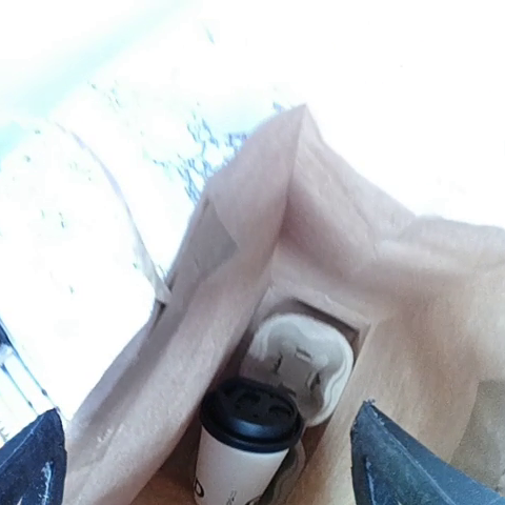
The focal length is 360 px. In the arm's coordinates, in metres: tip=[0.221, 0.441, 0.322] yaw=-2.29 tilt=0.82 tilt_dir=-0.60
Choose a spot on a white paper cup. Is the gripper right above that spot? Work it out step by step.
White paper cup: pixel (251, 421)
Going straight down, the gripper lands at: (237, 400)
Error right in the image: about 0.012 m
Error up in the image: about -0.016 m
Image right, in the arm's axes = (cos(yaw), sin(yaw)) = (cos(-2.29), sin(-2.29)) = (-0.659, -0.752)
Image up, in the arm's axes = (-sin(yaw), cos(yaw)) = (0.752, -0.659)
Move = error right * image right + error up * image up = 0.012 * (-0.659, -0.752) + (-0.016) * (0.752, -0.659) = (-0.020, 0.002) m
New position = tip + move = (0.221, 0.441) + (-0.020, 0.002) = (0.201, 0.443) m
Distance to move = sqrt((-0.020)^2 + 0.002^2) = 0.02010 m
Lined up (within 0.02 m)? 0.02010 >= 0.02, so no
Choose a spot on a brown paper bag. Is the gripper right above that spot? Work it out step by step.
Brown paper bag: pixel (437, 299)
Going straight down, the gripper lands at: (237, 400)
Error right in the image: about 0.127 m
Error up in the image: about 0.051 m
Image right, in the arm's axes = (cos(yaw), sin(yaw)) = (cos(-2.29), sin(-2.29)) = (-0.659, -0.752)
Image up, in the arm's axes = (-sin(yaw), cos(yaw)) = (0.752, -0.659)
Move = error right * image right + error up * image up = 0.127 * (-0.659, -0.752) + 0.051 * (0.752, -0.659) = (-0.045, -0.129) m
New position = tip + move = (0.221, 0.441) + (-0.045, -0.129) = (0.176, 0.312) m
Distance to move = sqrt((-0.045)^2 + (-0.129)^2) = 0.137 m
Lined up (within 0.02 m)? 0.137 >= 0.02, so no
